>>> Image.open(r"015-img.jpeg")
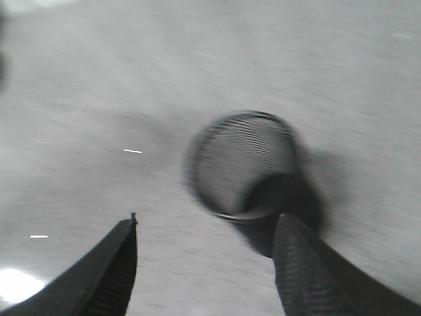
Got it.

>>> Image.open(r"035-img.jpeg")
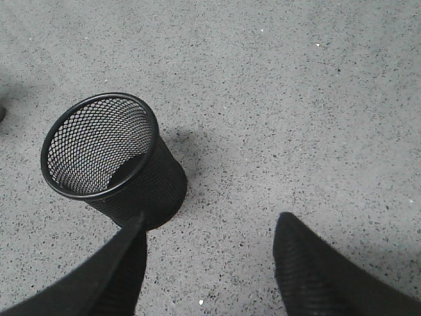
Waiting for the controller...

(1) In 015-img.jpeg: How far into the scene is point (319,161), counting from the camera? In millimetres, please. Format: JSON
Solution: {"result_mm": 331}
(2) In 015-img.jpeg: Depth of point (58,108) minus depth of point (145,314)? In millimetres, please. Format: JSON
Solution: {"result_mm": 262}
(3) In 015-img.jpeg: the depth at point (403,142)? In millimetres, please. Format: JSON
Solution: {"result_mm": 306}
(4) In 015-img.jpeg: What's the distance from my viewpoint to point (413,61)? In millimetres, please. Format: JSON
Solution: {"result_mm": 345}
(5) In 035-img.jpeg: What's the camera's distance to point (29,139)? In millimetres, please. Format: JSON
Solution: {"result_mm": 382}
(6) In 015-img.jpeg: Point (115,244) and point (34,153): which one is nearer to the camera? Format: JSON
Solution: {"result": "point (115,244)"}
